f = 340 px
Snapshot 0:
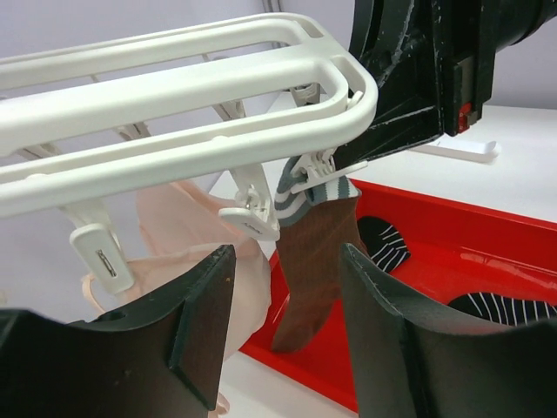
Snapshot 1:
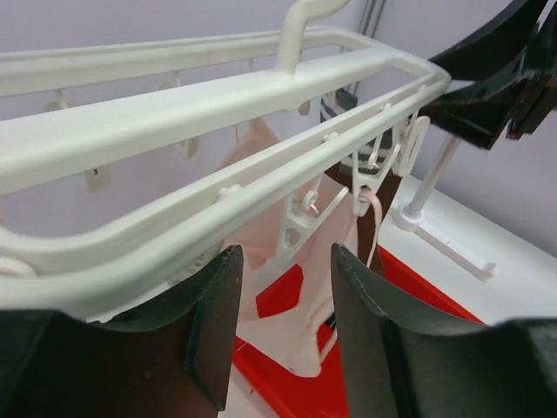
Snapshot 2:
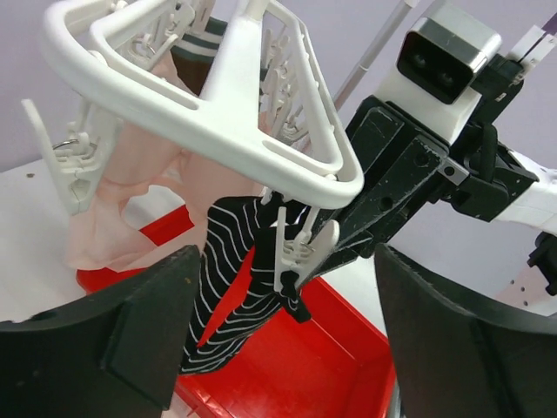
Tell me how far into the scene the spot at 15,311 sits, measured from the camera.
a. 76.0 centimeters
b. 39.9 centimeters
b
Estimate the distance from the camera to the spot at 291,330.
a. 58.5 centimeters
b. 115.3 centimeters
a
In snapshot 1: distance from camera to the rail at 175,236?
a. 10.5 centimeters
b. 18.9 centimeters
a
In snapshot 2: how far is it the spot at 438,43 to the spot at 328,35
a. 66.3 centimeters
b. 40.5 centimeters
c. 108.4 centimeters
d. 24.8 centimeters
a
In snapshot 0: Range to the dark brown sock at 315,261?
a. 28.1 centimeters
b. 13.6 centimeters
a
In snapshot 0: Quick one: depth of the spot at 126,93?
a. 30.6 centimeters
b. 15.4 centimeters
b
